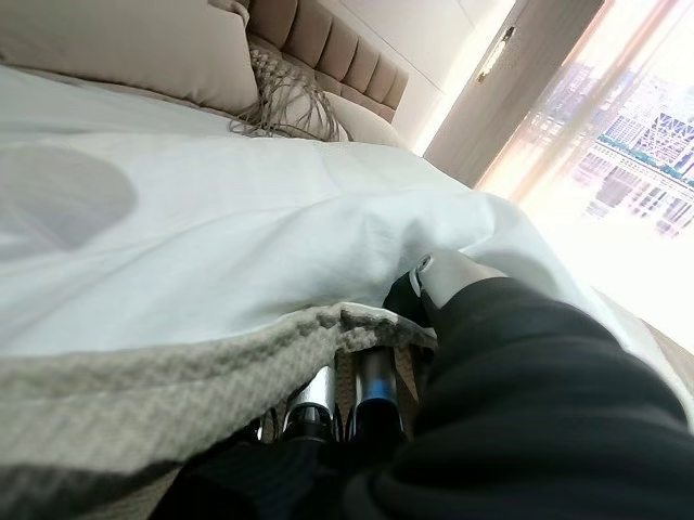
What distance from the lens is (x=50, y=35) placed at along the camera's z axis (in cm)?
62.3

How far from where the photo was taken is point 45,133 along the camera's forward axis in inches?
18.19

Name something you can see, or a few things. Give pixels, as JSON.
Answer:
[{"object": "beige pillow", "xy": [131, 50]}, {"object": "fringed cushion", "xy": [293, 103]}]

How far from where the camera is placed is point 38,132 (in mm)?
456

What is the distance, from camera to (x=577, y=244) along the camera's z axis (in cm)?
218.7
